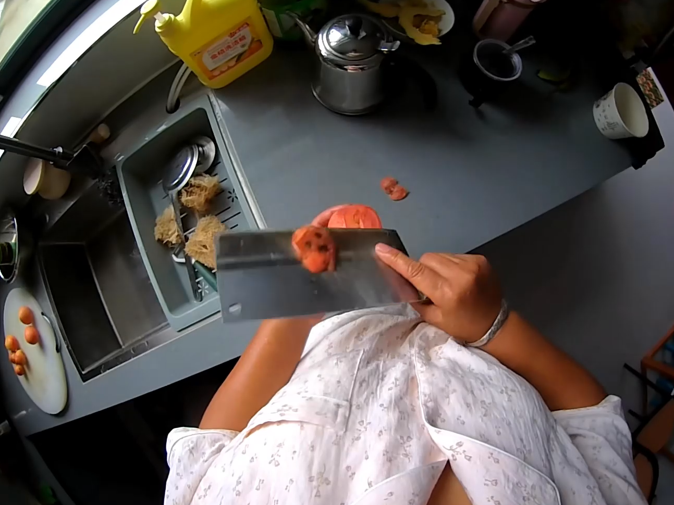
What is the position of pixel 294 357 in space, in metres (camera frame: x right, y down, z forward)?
(-0.053, 0.127, 0.374)

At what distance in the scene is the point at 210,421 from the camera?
0.331 meters

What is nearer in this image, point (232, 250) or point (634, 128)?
point (232, 250)

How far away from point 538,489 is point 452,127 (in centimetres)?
52.5

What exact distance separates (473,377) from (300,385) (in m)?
0.147

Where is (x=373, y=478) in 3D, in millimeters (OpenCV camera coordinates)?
(18, 134, 155)

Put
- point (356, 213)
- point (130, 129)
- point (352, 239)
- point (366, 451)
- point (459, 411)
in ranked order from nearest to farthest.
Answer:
1. point (366, 451)
2. point (459, 411)
3. point (352, 239)
4. point (356, 213)
5. point (130, 129)

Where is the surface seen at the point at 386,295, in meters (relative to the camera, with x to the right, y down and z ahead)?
(0.045, 0.040, 0.291)

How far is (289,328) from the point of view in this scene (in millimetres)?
377

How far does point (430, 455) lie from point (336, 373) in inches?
3.97

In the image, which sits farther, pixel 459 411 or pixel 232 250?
pixel 232 250

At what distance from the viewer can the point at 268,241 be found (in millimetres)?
284

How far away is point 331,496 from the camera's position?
152 millimetres

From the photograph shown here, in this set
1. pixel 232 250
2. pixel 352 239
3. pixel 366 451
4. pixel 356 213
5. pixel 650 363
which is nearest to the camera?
pixel 366 451

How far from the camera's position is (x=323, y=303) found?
0.267 m

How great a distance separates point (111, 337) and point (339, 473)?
2.728ft

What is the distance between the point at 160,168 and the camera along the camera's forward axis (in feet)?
2.003

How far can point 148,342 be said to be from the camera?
556 mm

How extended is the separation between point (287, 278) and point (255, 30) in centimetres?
42.3

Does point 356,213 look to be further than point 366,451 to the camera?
Yes

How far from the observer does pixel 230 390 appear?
343 mm

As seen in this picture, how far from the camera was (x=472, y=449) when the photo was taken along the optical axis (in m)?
0.161

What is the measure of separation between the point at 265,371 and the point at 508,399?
263 millimetres
